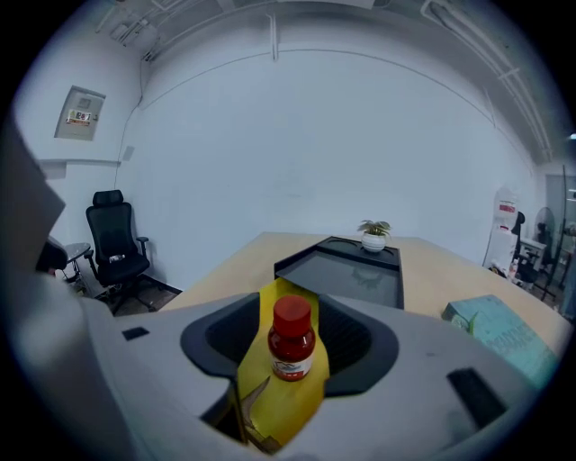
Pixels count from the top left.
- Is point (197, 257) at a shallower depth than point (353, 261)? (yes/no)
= no
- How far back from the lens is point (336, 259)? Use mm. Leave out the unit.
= 297
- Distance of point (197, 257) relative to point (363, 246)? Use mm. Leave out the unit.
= 1186
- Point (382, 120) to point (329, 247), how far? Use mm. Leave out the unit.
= 942
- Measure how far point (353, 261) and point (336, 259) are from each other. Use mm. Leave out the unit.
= 39
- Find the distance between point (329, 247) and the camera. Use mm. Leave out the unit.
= 339
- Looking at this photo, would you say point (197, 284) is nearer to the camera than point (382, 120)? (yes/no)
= yes
